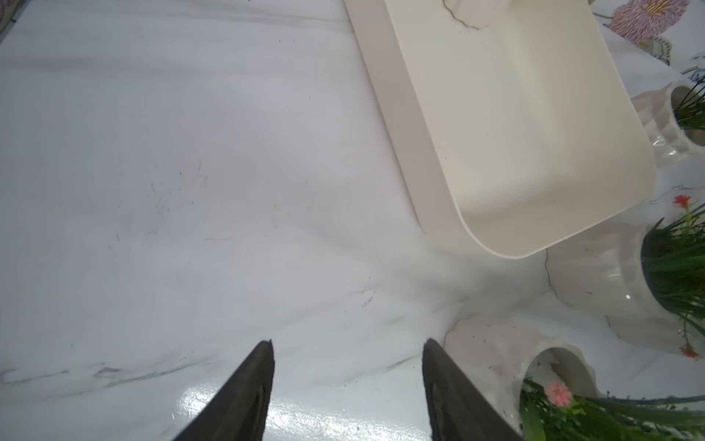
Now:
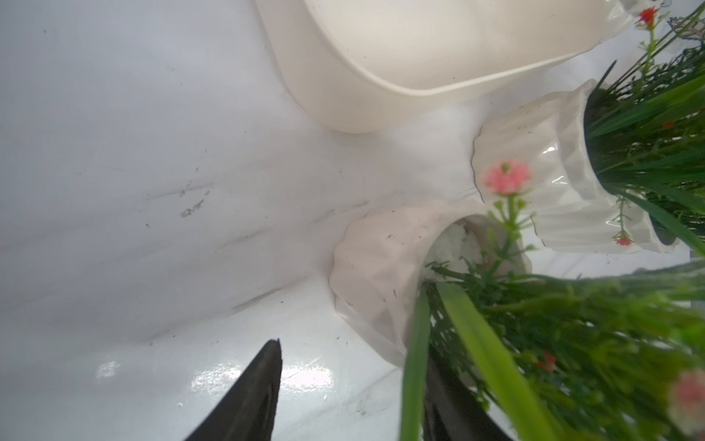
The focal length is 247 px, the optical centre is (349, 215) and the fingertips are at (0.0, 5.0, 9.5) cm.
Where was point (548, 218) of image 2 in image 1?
[619, 319]
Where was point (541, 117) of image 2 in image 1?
[605, 246]
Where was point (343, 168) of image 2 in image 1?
[451, 274]
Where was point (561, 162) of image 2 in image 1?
[624, 284]
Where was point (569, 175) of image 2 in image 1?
[633, 294]
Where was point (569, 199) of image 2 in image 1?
[635, 310]
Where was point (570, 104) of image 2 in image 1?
[629, 243]
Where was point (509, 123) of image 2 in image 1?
[577, 243]
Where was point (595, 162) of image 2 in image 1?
[653, 290]
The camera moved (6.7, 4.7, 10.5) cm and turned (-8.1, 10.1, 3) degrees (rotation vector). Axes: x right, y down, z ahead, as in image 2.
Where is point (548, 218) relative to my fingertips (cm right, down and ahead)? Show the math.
Same point in image 1: (619, 319)
Lens distortion: small, but non-square pixels can throw off triangulation
Depth ≈ 23.8 cm
Right of the camera = (x - centre x) × depth / focal length = (548 - 349) × 23.8 / 247 = 19.2 cm
Down from the camera = (y - centre y) × depth / focal length = (218 - 215) × 23.8 / 247 = 0.3 cm
Offset = (right, down, depth) - fingertips = (19.2, 0.3, 23.8) - (0.0, 5.0, 9.5) = (19.2, -4.7, 14.3) cm
Would the fingertips close on that exact spot? no
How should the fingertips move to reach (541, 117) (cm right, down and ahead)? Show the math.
Same point in image 1: (605, 246)
Lens distortion: small, but non-square pixels can throw off triangulation
Depth ≈ 18.1 cm
Right of the camera ≈ 14.1 cm
Down from the camera ≈ -6.7 cm
Offset = (right, down, depth) - fingertips = (14.1, -6.7, 18.1) - (0.0, 5.0, 9.5) = (14.1, -11.7, 8.6) cm
Would the fingertips close on that exact spot? no
